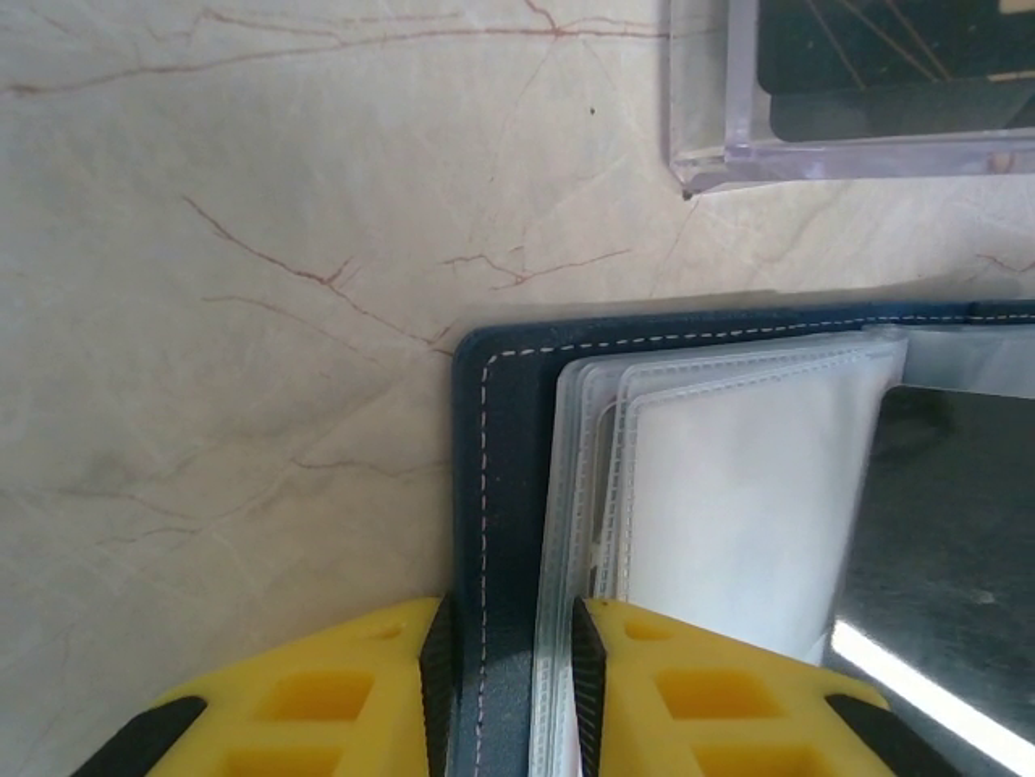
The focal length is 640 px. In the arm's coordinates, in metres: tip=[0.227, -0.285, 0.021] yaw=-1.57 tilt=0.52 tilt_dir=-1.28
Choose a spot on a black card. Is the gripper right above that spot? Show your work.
Black card: at (946, 551)
Going straight down, the gripper lands at: (513, 631)
Error right in the image ≈ 0.070 m
Error up in the image ≈ 0.004 m
Image right, in the arm's axes = (cos(yaw), sin(yaw)) = (cos(-1.57), sin(-1.57)) = (0.001, -1.000)
Image up, in the arm's axes = (-sin(yaw), cos(yaw)) = (1.000, 0.001)
Move = error right * image right + error up * image up = 0.070 * (0.001, -1.000) + 0.004 * (1.000, 0.001) = (0.004, -0.070) m
Target = tip + move = (0.227, -0.285) + (0.004, -0.070) = (0.231, -0.355) m
Distance to move = sqrt(0.004^2 + (-0.070)^2) = 0.070 m
Lined up (within 0.02 m)? 0.070 >= 0.02, so no
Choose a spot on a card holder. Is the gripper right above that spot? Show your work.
Card holder: at (490, 486)
Going straight down, the gripper lands at: (513, 631)
Error right in the image ≈ -0.003 m
Error up in the image ≈ 0.024 m
Image right, in the arm's axes = (cos(yaw), sin(yaw)) = (cos(-1.57), sin(-1.57)) = (0.001, -1.000)
Image up, in the arm's axes = (-sin(yaw), cos(yaw)) = (1.000, 0.001)
Move = error right * image right + error up * image up = -0.003 * (0.001, -1.000) + 0.024 * (1.000, 0.001) = (0.024, 0.003) m
Target = tip + move = (0.227, -0.285) + (0.024, 0.003) = (0.251, -0.282) m
Distance to move = sqrt(0.024^2 + 0.003^2) = 0.024 m
Lined up (within 0.02 m)? 0.024 >= 0.02, so no
